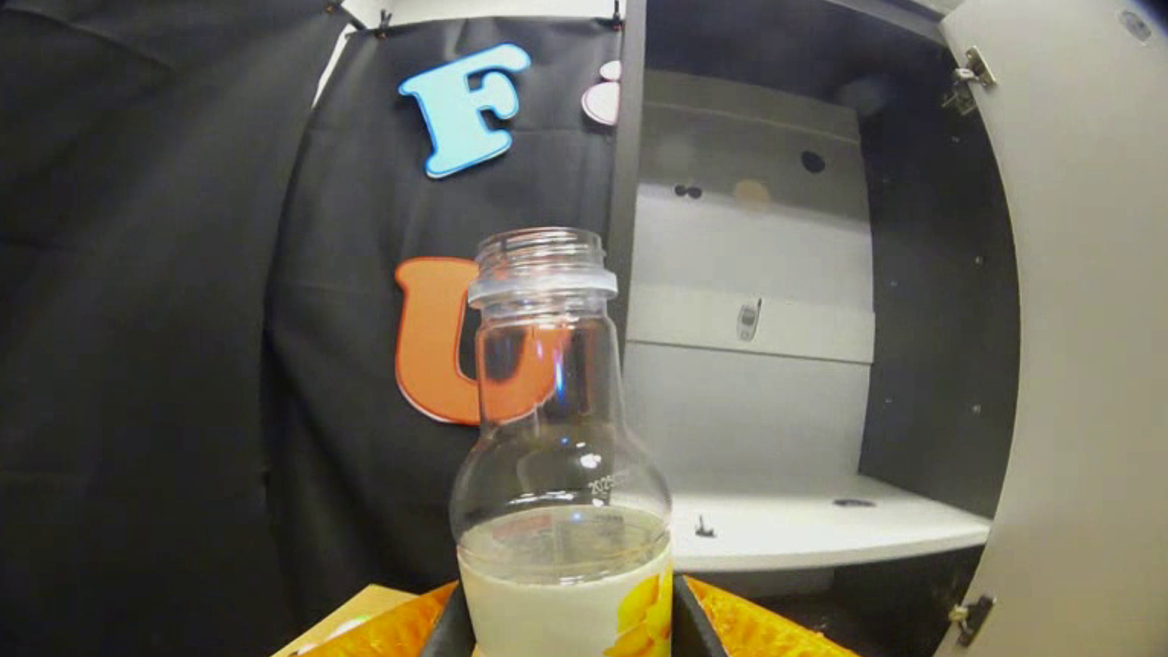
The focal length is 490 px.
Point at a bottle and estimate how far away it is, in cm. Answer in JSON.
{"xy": [560, 508], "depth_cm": 10.9}
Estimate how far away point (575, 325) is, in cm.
11.9
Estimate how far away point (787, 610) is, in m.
0.477
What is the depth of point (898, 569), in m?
0.379
